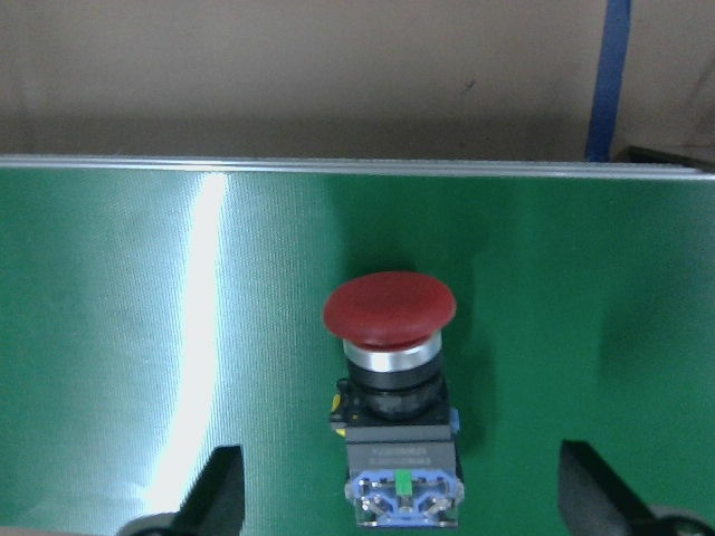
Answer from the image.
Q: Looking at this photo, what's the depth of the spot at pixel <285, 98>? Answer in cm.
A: I'd say 22.2 cm.
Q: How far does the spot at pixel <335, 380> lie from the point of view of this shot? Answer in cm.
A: 18.4 cm from the camera.
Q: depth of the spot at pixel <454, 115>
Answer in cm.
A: 21.8 cm or so.
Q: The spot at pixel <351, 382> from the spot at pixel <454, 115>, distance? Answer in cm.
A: Just about 12.4 cm.
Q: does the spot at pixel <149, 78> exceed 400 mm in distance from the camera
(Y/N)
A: N
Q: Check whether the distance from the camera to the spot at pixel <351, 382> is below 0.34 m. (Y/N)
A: Y
